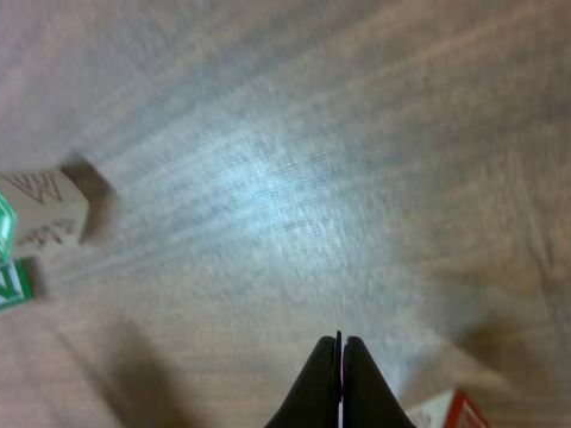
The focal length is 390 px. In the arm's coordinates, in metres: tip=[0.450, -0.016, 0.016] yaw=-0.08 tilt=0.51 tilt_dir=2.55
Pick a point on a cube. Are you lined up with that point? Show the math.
Cube: pixel (31, 206)
Where the gripper would land: (379, 312)
Gap right in the image ≈ -0.149 m
Gap up in the image ≈ 0.024 m
Image right, in the arm's axes = (cos(yaw), sin(yaw)) = (cos(-0.08), sin(-0.08)) = (0.997, -0.080)
Image up, in the arm's axes = (-sin(yaw), cos(yaw)) = (0.080, 0.997)
Move = gap right · image right + gap up · image up = -0.149 · (0.997, -0.080) + 0.024 · (0.080, 0.997) = (-0.147, 0.036) m
New position = tip + move = (0.450, -0.016) + (-0.147, 0.036) = (0.303, 0.020) m
Distance to move = √((-0.147)² + 0.036²) = 0.151 m
Lined up (within 0.02 m)? 0.151 ≥ 0.02, so no
